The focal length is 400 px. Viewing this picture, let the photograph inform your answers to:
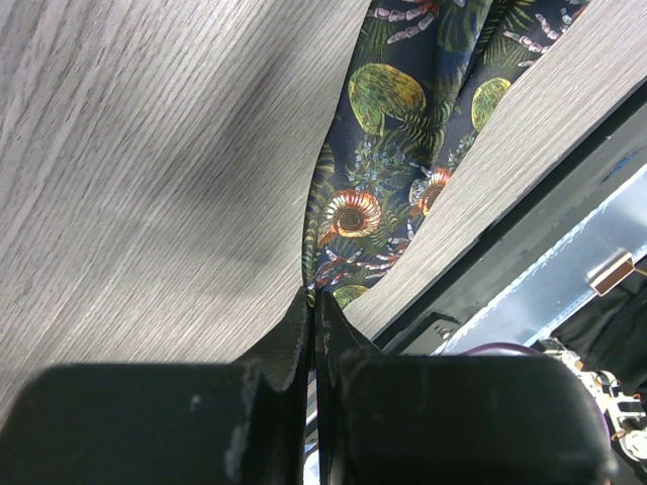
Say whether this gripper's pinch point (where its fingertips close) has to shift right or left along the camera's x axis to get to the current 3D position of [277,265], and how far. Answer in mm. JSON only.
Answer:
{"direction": "left", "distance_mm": 20}

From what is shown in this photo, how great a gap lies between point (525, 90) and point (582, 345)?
37.02 inches

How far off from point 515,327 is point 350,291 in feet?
1.655

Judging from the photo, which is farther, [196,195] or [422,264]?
[422,264]

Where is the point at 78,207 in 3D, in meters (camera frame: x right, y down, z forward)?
(-0.079, -0.012, 0.126)

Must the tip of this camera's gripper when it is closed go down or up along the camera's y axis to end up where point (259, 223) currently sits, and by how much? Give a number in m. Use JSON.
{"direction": "up", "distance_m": 0.027}

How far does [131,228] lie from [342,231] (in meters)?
0.076

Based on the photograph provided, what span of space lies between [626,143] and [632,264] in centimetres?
44.7

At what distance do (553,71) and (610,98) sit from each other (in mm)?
84

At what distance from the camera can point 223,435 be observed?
1.20 inches

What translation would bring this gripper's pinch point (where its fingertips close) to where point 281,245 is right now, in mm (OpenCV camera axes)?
(-17, -18, 42)

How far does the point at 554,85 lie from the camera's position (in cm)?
21.5

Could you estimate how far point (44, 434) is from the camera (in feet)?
0.099

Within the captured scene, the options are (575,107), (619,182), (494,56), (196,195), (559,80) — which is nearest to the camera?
(494,56)

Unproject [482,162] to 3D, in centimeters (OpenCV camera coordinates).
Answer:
(9.3, -4.8, 23.1)

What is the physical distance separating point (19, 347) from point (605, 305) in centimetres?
104.1

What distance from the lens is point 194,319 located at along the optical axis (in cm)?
19.6

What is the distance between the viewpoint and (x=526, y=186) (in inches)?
11.14

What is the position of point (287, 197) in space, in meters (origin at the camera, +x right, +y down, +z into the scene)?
(-0.016, -0.020, 0.171)

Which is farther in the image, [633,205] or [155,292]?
[633,205]

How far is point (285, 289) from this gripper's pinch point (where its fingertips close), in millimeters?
72

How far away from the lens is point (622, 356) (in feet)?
2.914

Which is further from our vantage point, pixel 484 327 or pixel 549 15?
pixel 484 327

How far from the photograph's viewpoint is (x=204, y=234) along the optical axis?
0.162 metres

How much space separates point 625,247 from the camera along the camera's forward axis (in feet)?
1.932

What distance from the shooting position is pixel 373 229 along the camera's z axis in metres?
0.137

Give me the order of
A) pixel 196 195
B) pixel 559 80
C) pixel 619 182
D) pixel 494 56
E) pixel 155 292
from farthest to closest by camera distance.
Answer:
pixel 619 182
pixel 559 80
pixel 155 292
pixel 196 195
pixel 494 56
